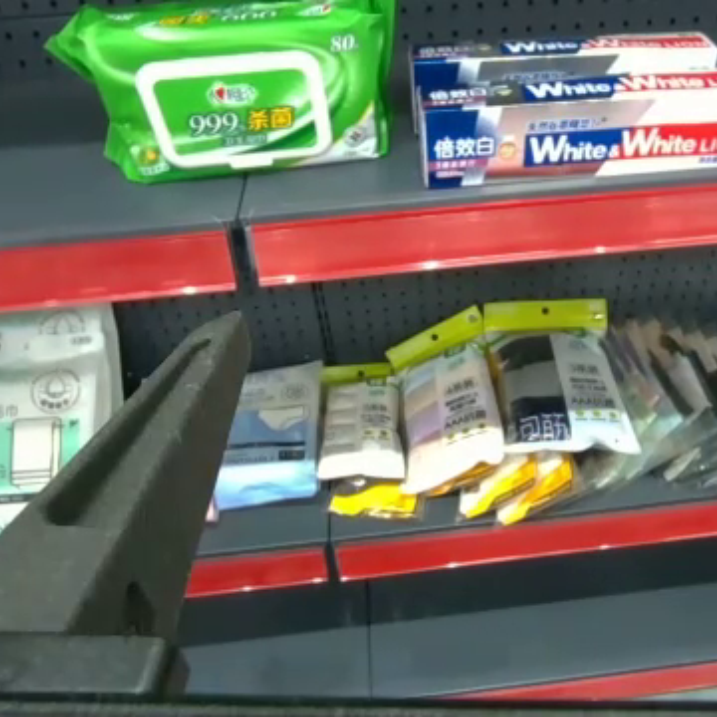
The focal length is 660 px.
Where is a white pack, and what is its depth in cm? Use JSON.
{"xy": [359, 425], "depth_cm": 77.4}
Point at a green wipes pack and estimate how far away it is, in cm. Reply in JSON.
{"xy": [239, 82], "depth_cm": 42.0}
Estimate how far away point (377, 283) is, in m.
0.81
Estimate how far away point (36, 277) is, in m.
0.43
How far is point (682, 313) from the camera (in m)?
0.89
